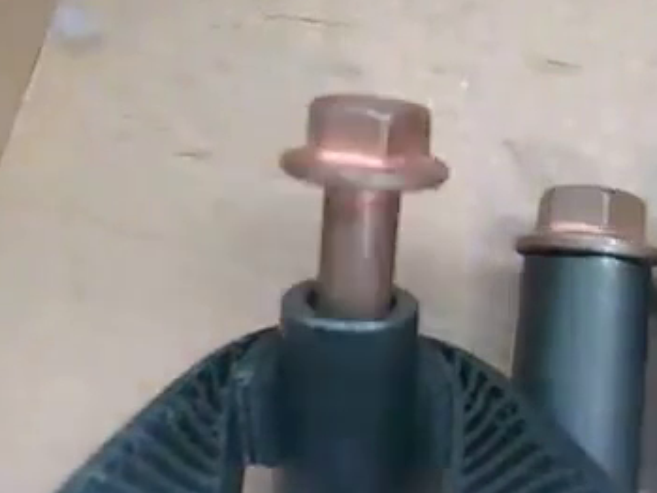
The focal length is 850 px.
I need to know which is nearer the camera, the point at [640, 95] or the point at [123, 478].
point at [123, 478]
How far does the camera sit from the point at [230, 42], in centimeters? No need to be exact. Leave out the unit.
17
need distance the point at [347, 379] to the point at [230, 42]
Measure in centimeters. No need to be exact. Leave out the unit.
8
